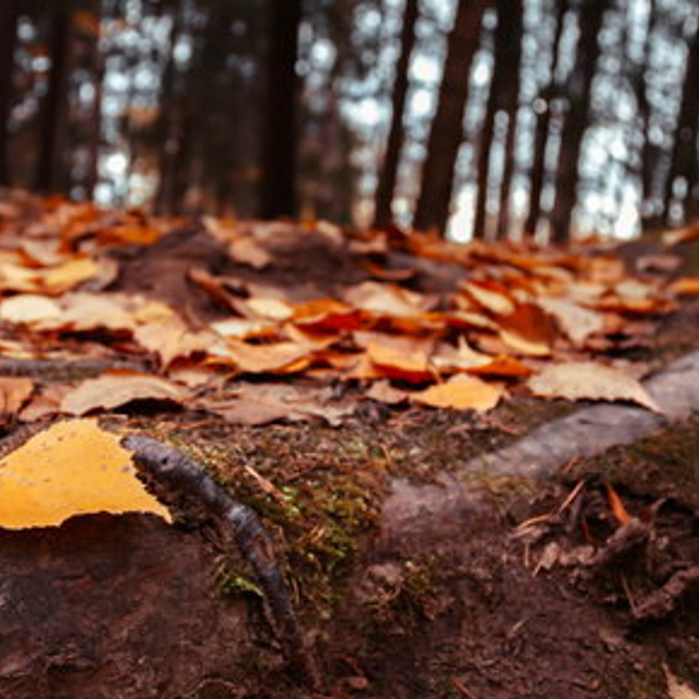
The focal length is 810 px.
Tell which is farther away: the yellow leaf at pixel <56, 480> or the point at <413, 485>. The point at <413, 485>.
Guess how far the tree root at pixel <242, 536> is from the lens. About 240 mm.
What's the 3D distance the yellow leaf at pixel <56, 480> to the point at <413, 485>? About 128 mm.
Out of the point at <18, 577> and the point at <157, 401>, which one is the farther away? The point at <157, 401>.
The point at <189, 586> — depth? About 235 mm.
Based on this photo, what's the distance between the point at <18, 577> and the tree root at pixel <242, 536>? About 64 mm.
